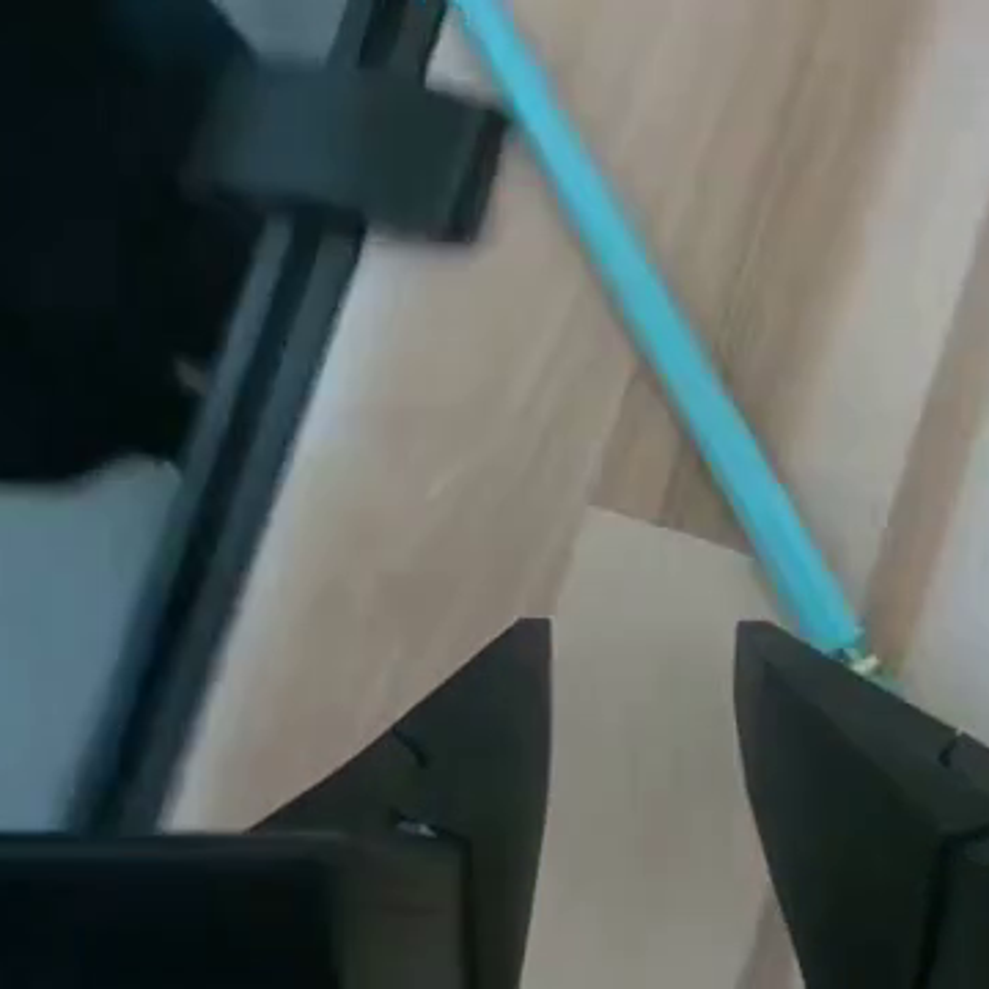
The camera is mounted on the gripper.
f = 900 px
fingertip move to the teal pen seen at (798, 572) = right 24 mm; up 1 mm; forward 21 mm
